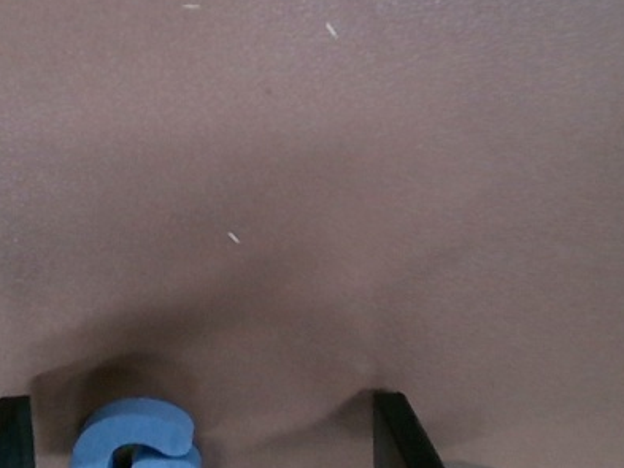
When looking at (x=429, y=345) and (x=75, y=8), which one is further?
(x=429, y=345)

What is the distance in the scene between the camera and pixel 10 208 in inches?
5.42

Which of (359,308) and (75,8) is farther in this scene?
(359,308)

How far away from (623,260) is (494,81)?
52 millimetres

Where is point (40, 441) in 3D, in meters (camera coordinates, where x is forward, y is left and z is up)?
(0.152, 0.068, -0.053)

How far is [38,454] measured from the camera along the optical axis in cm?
15.3

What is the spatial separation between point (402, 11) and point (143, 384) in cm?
10.7

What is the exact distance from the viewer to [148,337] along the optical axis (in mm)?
148

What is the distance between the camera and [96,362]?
14.8cm

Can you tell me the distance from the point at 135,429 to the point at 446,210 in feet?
0.293

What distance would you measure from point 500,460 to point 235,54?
0.387 feet

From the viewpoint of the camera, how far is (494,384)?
157mm

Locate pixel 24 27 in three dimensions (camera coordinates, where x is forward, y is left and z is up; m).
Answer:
(0.129, 0.064, 0.046)

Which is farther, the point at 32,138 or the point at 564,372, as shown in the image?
the point at 564,372

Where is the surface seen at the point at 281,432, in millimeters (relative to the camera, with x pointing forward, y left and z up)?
(156, 8, -49)

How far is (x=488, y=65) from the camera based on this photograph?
0.139 meters

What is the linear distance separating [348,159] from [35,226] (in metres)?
0.075

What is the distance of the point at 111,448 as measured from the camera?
14.6cm

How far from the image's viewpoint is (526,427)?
16.0 centimetres

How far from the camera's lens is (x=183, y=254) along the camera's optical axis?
0.144 meters

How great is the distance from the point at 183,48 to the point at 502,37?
7.1 cm
